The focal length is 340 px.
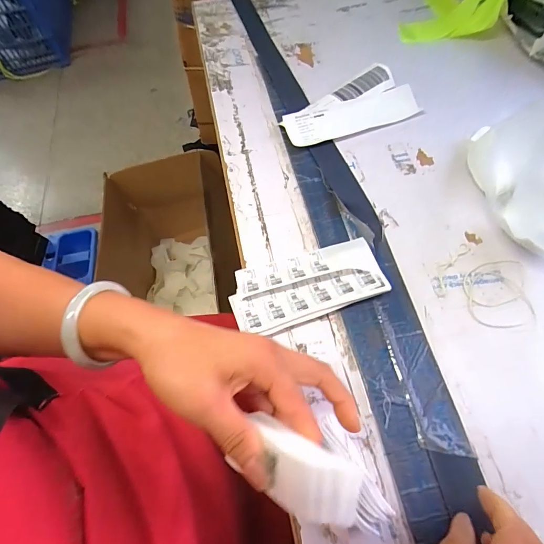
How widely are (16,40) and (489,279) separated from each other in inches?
91.93

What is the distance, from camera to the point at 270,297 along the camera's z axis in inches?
14.21

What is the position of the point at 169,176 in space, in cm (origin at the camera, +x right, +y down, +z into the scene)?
(-30.2, -28.2, 100.5)

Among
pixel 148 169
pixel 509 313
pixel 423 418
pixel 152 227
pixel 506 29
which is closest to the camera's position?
pixel 423 418

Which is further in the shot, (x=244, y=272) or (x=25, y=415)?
(x=244, y=272)

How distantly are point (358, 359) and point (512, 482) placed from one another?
15.3 cm

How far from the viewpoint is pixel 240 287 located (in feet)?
1.208

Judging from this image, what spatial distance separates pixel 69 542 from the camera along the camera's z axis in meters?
0.225

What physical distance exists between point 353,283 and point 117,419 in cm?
26.3

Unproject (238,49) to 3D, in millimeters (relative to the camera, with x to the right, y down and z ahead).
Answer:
(-60, -397, 608)

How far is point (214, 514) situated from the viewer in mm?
323

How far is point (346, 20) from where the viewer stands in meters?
0.660

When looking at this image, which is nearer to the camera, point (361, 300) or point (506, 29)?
point (361, 300)

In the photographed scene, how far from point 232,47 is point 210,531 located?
27.74 inches

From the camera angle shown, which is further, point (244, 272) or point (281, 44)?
point (281, 44)

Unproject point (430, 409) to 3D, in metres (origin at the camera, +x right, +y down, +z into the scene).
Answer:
(0.143, 0.125, 0.308)

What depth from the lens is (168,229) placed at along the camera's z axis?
4.013 ft

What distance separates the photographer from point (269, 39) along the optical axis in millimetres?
644

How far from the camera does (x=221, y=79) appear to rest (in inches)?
22.31

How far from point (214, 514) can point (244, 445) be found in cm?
17.6

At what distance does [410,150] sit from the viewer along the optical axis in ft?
1.523

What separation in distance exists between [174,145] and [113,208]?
712 mm

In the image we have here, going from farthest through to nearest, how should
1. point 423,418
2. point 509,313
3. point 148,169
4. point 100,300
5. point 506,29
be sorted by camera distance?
point 148,169 → point 506,29 → point 509,313 → point 423,418 → point 100,300
